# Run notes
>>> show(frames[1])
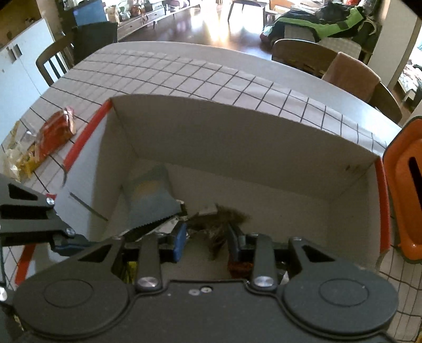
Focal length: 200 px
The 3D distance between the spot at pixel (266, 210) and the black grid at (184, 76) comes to 0.306 m.
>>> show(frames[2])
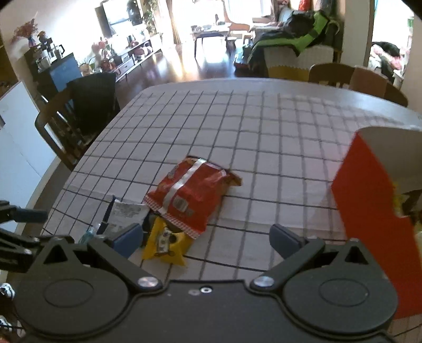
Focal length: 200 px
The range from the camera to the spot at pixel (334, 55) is 1.327 m.
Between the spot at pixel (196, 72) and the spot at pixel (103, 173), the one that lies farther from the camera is the spot at pixel (196, 72).
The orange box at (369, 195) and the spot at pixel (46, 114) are 1.162 m apart.
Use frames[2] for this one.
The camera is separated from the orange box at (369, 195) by 0.159 m.
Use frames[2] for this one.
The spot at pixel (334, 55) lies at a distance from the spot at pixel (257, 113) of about 1.827 m.
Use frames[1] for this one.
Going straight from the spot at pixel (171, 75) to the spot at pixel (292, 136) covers 0.314 m.
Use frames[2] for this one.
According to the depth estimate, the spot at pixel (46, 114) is 0.691 m from the camera.
